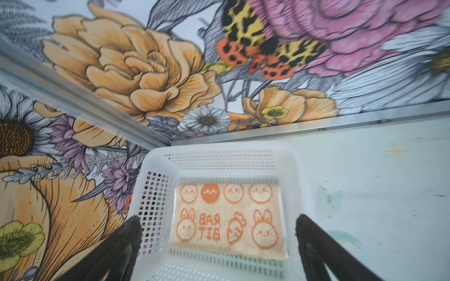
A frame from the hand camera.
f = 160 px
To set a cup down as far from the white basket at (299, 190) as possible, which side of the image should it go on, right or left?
left
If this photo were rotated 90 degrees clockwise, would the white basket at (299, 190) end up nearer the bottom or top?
bottom
